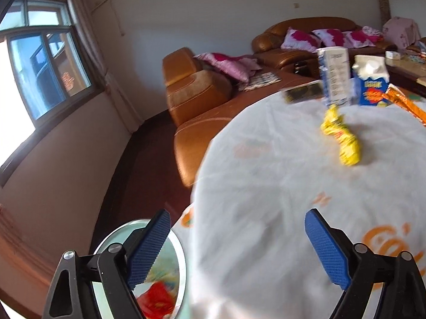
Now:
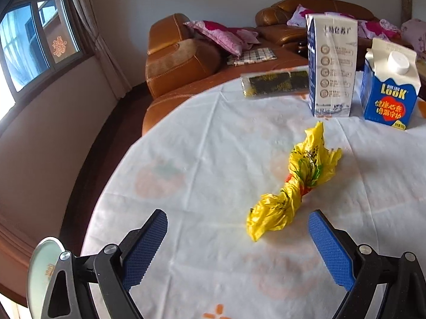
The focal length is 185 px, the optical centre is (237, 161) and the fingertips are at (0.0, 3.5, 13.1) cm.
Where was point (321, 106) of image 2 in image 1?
[334, 101]
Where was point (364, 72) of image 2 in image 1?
[354, 78]
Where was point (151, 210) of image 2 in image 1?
[256, 162]
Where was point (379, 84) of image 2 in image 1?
[363, 82]
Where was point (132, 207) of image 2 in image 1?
[240, 164]
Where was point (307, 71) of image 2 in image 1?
[319, 83]
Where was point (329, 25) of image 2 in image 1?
[333, 53]
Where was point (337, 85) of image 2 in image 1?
[340, 87]
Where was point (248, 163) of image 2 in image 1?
[305, 133]
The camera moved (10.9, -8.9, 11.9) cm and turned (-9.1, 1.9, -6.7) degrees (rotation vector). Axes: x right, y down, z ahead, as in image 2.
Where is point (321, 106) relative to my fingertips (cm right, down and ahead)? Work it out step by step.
Same point in image 1: (334, 101)
Lens distortion: too large to triangulate
Depth: about 21.4 cm
Right of the camera: about 11.0 cm
Down from the camera: about -7.1 cm
From the fingertips = (right, down, depth) - fingertips = (11.0, -7.1, 21.4) - (0.0, 3.5, 13.1) = (11.0, -10.6, 8.3) cm
Would the fingertips close on that exact spot? no
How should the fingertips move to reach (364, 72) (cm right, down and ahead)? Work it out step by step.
Same point in image 1: (354, 78)
Lens distortion: too large to triangulate
Depth: about 20.5 cm
Right of the camera: about 19.2 cm
Down from the camera: about -13.4 cm
From the fingertips = (right, down, depth) - fingertips = (19.2, -13.4, 20.5) - (0.0, 3.5, 13.1) = (19.2, -16.9, 7.4) cm
Would the fingertips close on that exact spot? no
